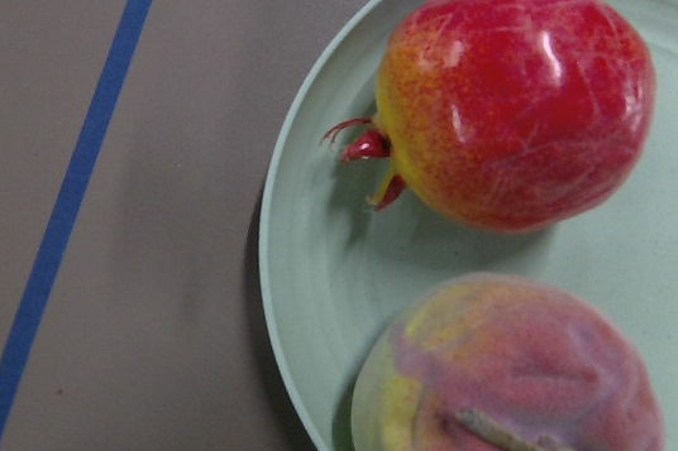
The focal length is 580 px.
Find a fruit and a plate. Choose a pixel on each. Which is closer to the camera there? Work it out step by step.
Fruit: pixel (516, 89), depth ≈ 15.2 cm
Plate: pixel (342, 265), depth ≈ 21.1 cm
Comparison: 15.2 < 21.1
Closer to the camera: fruit
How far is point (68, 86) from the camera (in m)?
0.23
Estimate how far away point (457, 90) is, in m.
0.16
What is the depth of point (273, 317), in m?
0.20
